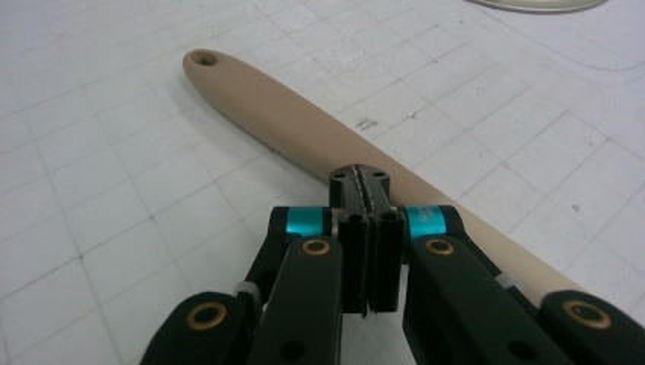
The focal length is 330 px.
The handle at (265, 107) has a depth from the camera of 11.6 cm.
Measured from the camera, the surface at (578, 87) is 15.4 cm away.
The depth at the surface at (565, 37) is 17.5 cm.
Of the surface at (376, 184) and the surface at (219, 219), the camera is closer to the surface at (376, 184).
Seen from the camera, the surface at (504, 38) lies at a depth of 17.2 cm.
